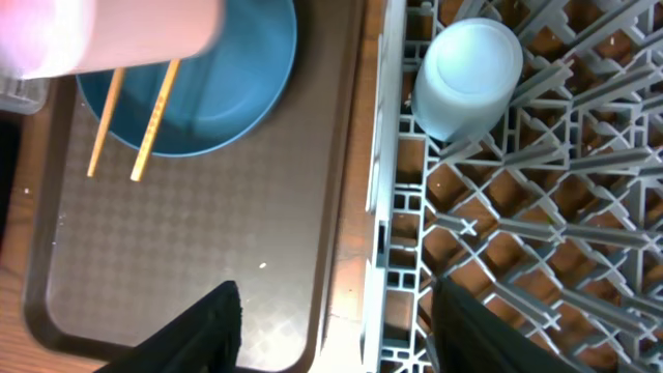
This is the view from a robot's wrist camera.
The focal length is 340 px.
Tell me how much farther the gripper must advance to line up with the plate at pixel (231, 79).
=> 265 mm
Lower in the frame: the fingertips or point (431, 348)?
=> Point (431, 348)
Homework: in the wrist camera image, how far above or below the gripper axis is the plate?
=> Up 29 mm
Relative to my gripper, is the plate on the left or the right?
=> Left
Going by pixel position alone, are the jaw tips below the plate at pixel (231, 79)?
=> Yes
